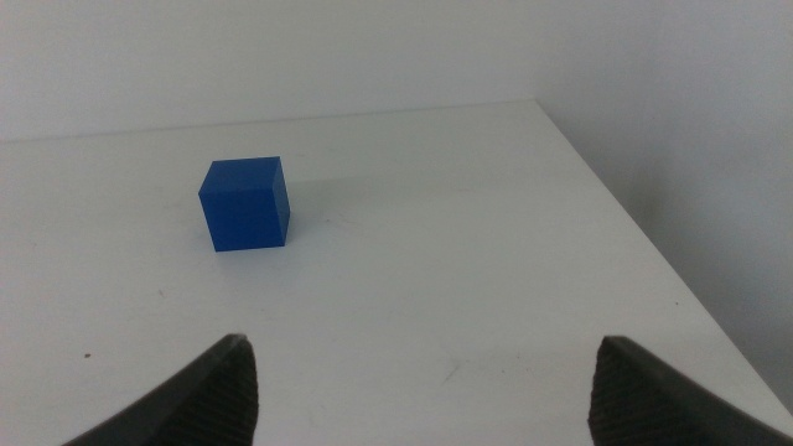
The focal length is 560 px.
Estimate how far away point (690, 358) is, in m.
0.303
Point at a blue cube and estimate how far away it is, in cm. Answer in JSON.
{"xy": [245, 203], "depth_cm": 39.2}
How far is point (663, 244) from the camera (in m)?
0.654
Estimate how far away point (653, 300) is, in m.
0.344
